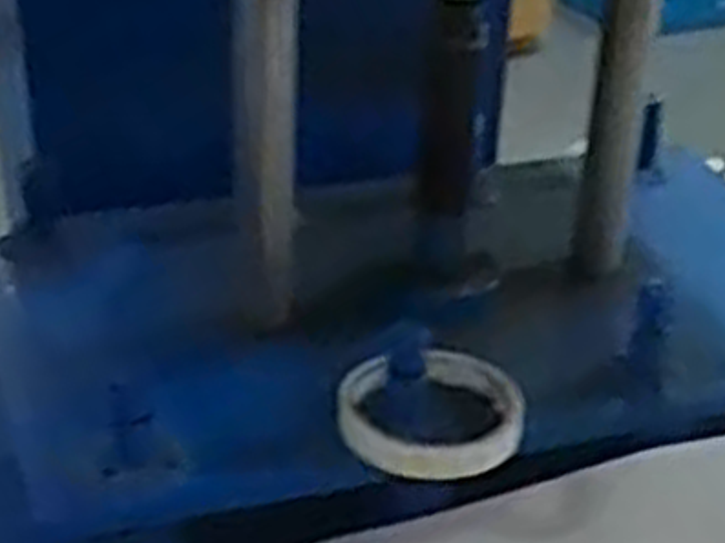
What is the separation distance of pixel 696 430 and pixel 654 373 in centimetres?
3.9

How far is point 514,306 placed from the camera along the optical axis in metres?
0.79

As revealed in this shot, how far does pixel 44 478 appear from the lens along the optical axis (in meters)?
0.64

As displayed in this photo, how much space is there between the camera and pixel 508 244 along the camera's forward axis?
2.765 ft

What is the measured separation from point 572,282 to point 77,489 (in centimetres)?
31.8

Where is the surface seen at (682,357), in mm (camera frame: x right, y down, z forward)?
(167, 45, 735)

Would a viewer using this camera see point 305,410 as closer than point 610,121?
Yes

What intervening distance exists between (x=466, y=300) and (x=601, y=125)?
0.12m

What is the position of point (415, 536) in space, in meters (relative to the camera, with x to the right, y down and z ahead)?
(0.026, 0.131, 0.694)

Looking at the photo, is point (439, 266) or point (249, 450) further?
point (439, 266)

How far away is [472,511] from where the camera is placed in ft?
2.30

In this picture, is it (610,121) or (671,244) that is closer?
(610,121)

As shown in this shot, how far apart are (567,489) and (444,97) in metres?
0.22

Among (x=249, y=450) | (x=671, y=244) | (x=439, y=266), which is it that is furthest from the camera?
(x=671, y=244)

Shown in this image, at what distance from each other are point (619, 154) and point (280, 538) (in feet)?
0.97

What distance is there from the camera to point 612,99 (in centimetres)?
78.2

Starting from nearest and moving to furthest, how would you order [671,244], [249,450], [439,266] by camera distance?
[249,450] < [439,266] < [671,244]

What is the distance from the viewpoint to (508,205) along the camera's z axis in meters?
0.88

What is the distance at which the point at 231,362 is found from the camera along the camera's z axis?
29.50 inches

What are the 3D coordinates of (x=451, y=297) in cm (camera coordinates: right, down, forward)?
(4.9, 1.4, 77.5)

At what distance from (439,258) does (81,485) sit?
0.839 ft

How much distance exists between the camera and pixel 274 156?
0.76m

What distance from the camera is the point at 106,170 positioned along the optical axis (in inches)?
37.75
